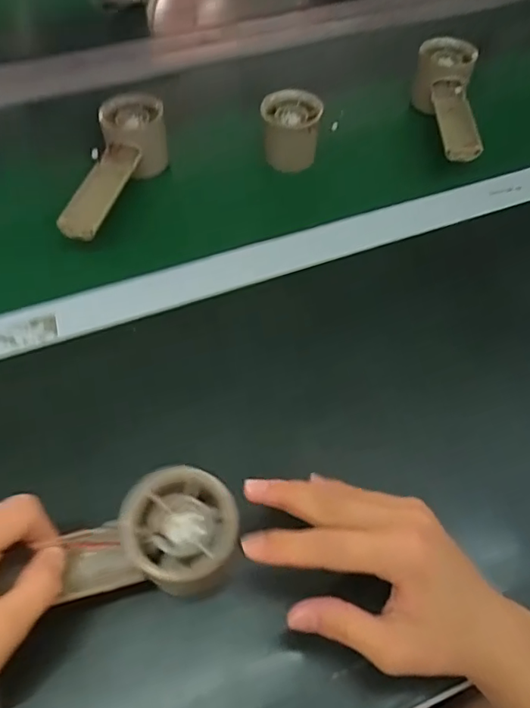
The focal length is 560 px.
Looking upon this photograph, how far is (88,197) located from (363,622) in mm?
388

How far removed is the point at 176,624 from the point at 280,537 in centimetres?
8.4

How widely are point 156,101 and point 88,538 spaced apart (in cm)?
38.7

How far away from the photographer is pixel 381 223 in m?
0.491

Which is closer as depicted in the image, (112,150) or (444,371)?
(444,371)

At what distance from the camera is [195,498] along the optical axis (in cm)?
30.1

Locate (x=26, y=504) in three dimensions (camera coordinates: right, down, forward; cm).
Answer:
(-12.1, 7.6, 28.3)

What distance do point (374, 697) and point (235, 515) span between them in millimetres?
120

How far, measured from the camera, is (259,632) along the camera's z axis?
304 millimetres

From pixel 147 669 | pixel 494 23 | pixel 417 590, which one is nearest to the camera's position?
pixel 417 590

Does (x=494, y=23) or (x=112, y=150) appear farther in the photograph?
(x=494, y=23)

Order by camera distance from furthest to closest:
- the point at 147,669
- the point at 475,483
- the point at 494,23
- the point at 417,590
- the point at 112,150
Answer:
the point at 494,23, the point at 112,150, the point at 475,483, the point at 147,669, the point at 417,590

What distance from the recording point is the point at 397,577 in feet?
0.852

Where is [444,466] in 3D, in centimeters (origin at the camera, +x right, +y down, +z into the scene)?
(13.7, 8.6, 42.6)

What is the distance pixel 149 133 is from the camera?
19.99 inches

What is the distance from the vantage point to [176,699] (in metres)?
0.288

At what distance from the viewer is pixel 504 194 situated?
504 millimetres

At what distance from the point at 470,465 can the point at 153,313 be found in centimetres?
26.9

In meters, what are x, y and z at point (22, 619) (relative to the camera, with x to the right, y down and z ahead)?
(-0.113, 0.124, 0.260)

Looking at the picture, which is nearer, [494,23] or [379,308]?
[379,308]

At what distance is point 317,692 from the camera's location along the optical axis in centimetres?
29.2

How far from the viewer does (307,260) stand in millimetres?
454

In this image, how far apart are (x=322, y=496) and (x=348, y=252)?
9.04 inches
